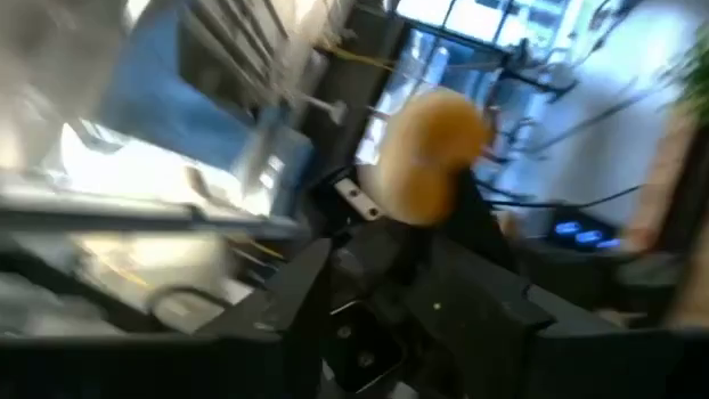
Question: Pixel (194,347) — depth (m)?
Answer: 0.03

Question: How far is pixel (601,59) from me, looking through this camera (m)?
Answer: 3.42

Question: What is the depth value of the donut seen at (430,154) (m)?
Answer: 0.14

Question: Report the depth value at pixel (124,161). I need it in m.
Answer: 2.02

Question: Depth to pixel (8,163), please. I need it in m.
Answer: 1.68

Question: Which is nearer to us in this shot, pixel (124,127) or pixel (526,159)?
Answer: pixel (124,127)

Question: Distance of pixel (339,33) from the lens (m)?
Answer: 4.51

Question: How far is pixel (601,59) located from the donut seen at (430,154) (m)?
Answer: 4.19

